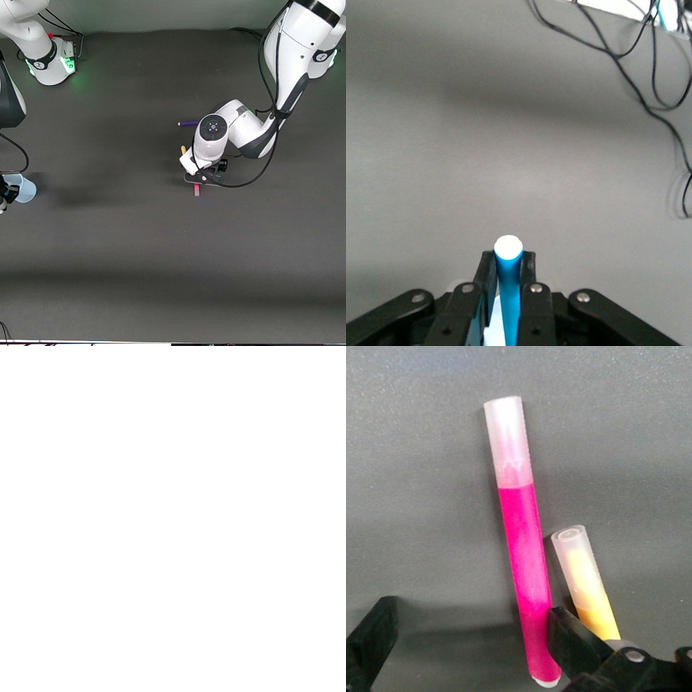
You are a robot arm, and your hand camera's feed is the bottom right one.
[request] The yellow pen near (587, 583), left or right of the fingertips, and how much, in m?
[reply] Right 0.050 metres.
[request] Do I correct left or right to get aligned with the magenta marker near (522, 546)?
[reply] Right.
